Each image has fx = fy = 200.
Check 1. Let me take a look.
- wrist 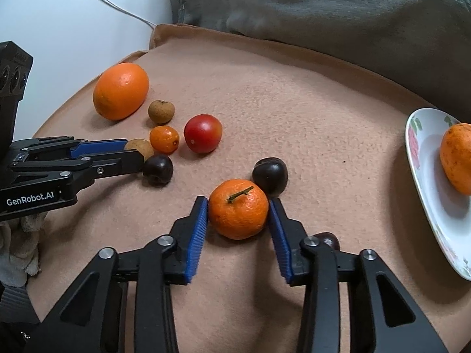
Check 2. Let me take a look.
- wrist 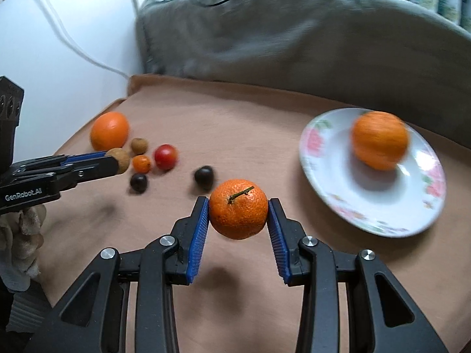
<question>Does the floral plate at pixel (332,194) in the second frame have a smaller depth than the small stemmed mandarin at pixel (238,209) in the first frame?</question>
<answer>no</answer>
